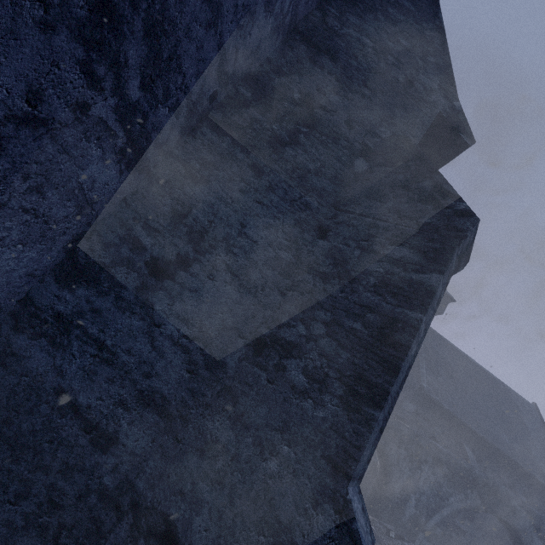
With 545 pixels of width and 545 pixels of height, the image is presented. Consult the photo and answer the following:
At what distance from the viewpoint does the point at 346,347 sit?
96.8 inches

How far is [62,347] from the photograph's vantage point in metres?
2.59

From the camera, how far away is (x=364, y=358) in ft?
7.69

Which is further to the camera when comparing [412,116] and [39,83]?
[412,116]

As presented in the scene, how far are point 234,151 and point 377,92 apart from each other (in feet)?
7.82

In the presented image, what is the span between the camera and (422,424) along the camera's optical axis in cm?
1681

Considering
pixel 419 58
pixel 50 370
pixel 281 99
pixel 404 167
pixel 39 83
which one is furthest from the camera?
pixel 419 58

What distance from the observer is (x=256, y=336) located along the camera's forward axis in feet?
9.24

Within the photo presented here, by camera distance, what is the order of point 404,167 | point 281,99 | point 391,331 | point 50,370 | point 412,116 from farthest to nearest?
point 412,116 > point 281,99 > point 404,167 > point 50,370 > point 391,331

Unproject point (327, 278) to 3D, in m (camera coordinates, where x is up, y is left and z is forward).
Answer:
(-0.06, -0.59, 2.93)

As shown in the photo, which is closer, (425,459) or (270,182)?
(270,182)

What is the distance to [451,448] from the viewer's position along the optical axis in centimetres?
1684

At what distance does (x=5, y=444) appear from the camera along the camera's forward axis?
2.37 metres

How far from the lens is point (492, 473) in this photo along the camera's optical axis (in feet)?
55.8

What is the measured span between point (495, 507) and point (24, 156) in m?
19.4

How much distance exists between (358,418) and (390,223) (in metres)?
1.99

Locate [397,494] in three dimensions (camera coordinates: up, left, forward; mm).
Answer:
(-9699, -5454, 11914)

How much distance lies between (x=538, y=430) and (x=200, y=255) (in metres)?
30.7

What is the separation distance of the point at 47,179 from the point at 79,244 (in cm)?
94

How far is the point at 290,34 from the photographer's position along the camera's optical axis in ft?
12.9

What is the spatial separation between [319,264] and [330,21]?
3.88m

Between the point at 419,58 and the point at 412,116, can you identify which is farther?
the point at 419,58

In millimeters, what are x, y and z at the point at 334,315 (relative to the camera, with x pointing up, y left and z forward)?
(-421, -604, 2668)
